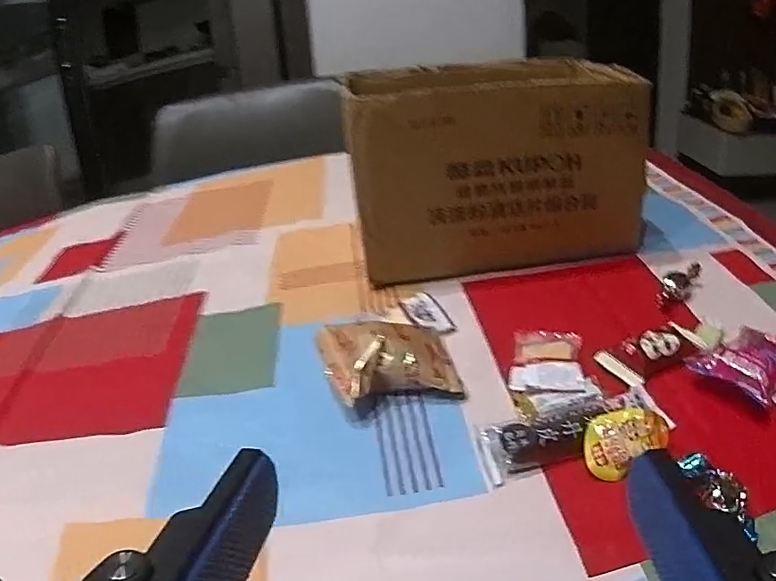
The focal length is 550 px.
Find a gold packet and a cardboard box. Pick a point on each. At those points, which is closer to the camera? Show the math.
Gold packet: at (367, 358), depth: about 30.7 cm
Cardboard box: at (481, 165), depth: about 39.1 cm
Compare the depths: 30.7 < 39.1
Answer: gold packet
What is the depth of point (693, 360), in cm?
33.4
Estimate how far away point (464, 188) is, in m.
0.399
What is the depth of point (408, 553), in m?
0.236
